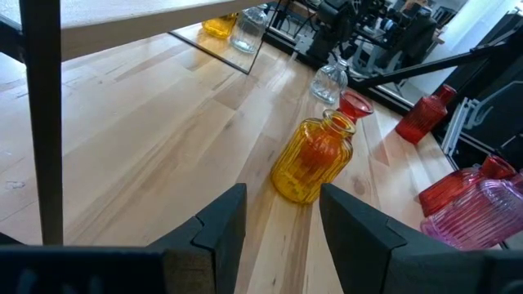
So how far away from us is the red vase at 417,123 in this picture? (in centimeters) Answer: 55.9 centimeters
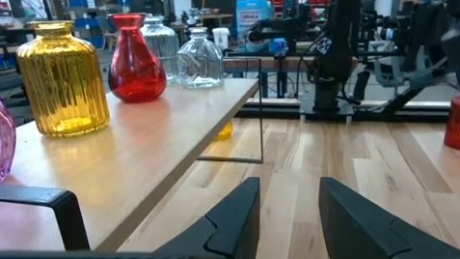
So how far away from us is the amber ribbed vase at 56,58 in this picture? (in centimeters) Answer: 24.7 centimeters
